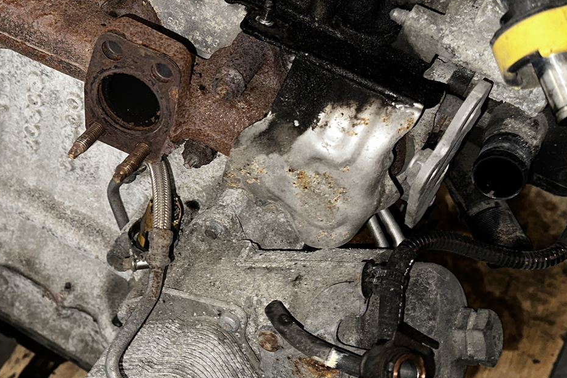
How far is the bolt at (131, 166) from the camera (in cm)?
59.6
